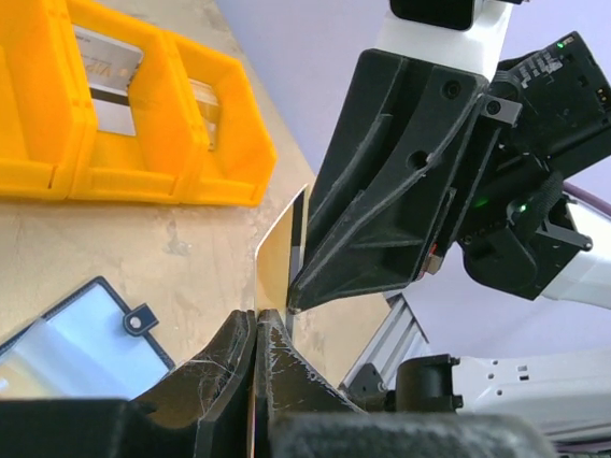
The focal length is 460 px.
Distance between pixel [55, 372] and pixel [52, 312] please
Report lengths in cm. Reply in plain English.
=> The Euclidean distance from pixel [55, 372] to pixel [52, 312] measures 4.7 centimeters.
Please give distance of pixel [136, 363] from pixel [240, 340]. Report lengths in cm. Reply in plain English.
=> The segment joining pixel [136, 363] and pixel [240, 340] has a length of 29.9 centimeters.
What is the depth value of pixel [240, 340] in cm? Reply in plain English.
=> From the viewpoint of this photo, pixel [240, 340] is 10.9 centimeters away.
